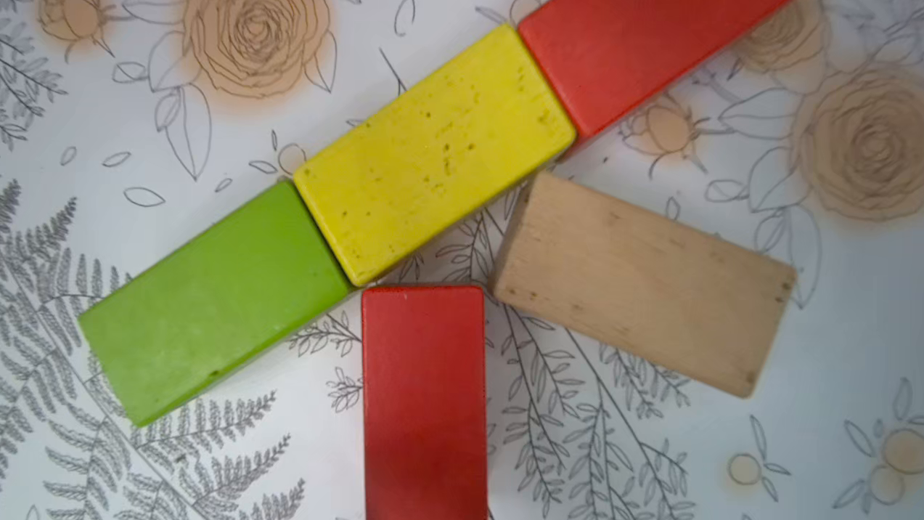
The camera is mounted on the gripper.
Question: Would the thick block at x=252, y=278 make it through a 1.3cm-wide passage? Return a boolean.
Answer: false

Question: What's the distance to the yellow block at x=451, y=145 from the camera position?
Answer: It's about 11.2cm away.

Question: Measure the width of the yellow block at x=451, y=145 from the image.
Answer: Looks like 3.0cm.

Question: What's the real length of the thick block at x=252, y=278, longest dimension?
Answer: I'd put the thick block at x=252, y=278 at 6.1cm.

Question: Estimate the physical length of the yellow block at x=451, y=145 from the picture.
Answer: I make the yellow block at x=451, y=145 about 6.0cm.

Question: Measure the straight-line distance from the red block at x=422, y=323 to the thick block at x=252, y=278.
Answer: It's about 4.1cm.

